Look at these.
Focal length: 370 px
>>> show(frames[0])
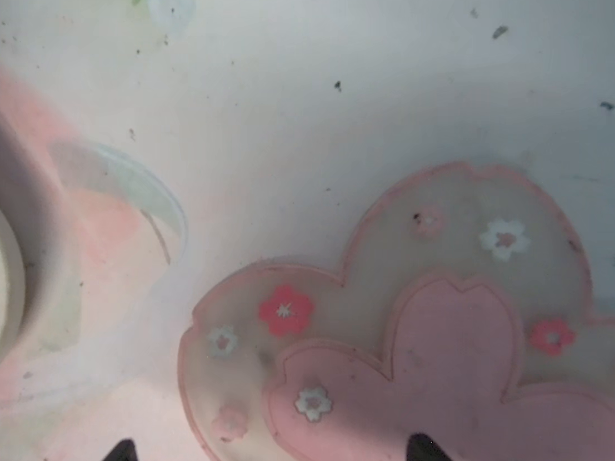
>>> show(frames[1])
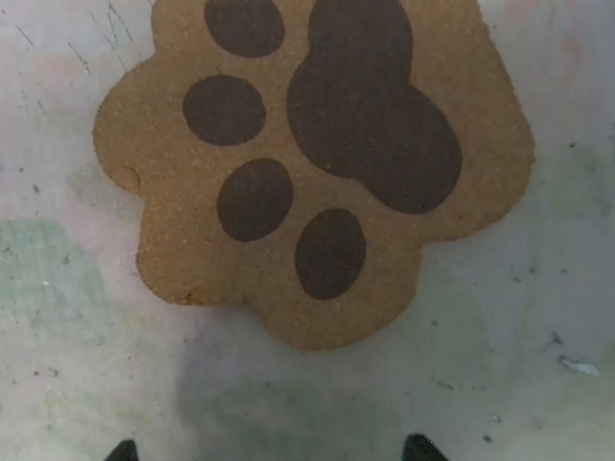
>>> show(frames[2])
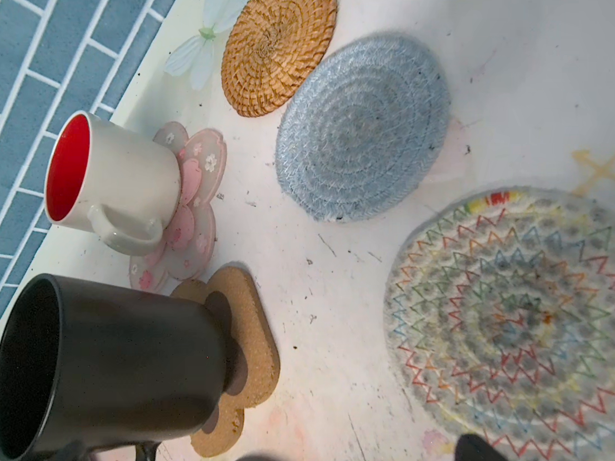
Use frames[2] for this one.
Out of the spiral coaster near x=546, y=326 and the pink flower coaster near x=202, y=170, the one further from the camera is the pink flower coaster.
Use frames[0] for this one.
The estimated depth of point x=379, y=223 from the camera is 11.9 centimetres.
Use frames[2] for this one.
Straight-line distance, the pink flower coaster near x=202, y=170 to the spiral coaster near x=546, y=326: 24.8 centimetres.
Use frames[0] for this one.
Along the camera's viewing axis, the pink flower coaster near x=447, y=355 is 11.7 centimetres out.
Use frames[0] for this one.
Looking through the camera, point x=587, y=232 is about 11.8 centimetres away.
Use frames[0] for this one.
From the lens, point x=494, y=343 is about 11.7 centimetres away.
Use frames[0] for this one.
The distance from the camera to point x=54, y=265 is 11.9 centimetres.
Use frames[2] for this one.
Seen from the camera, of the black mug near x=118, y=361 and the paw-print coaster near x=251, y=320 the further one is the paw-print coaster.
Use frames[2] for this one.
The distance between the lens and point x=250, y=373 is 23.3 centimetres.
